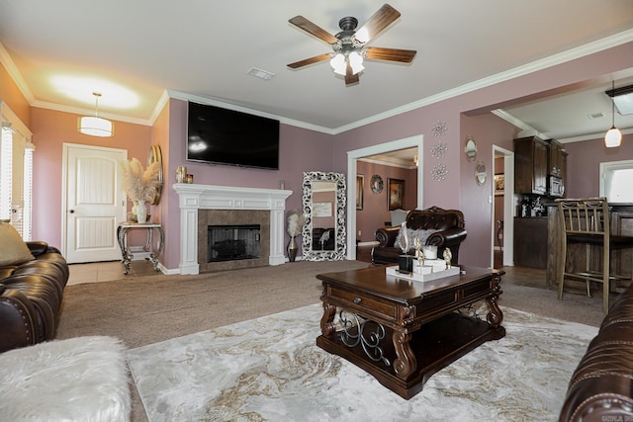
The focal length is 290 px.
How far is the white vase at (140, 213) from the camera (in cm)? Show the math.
Edge pixels: (139, 200), (139, 223)
True size ≈ 35.7 cm
Size in the image = 223 - 200 = 23 px
Distance = focal length × true size / size in the image = 290 × 35.7 / 23 = 450.1 cm
